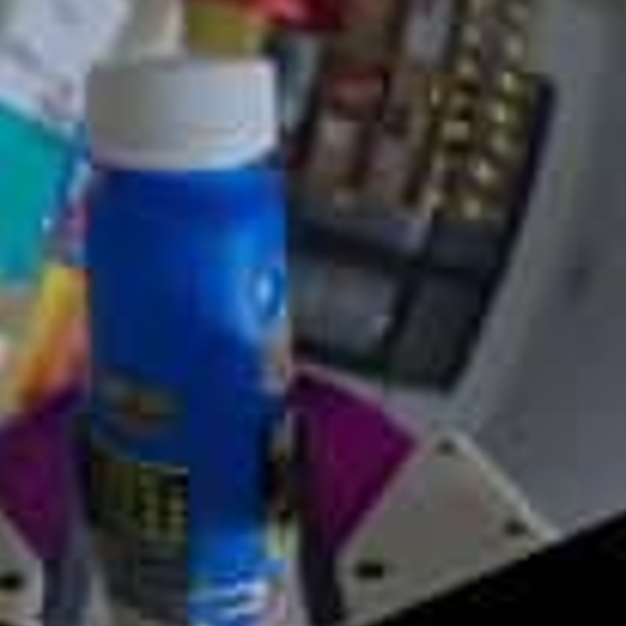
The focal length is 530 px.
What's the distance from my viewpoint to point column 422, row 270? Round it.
~3.6 m.
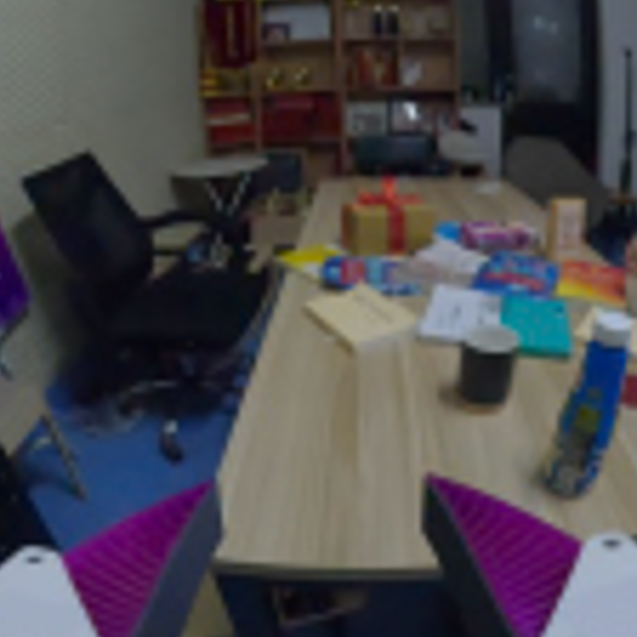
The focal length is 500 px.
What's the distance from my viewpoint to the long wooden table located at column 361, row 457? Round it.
~0.6 m.
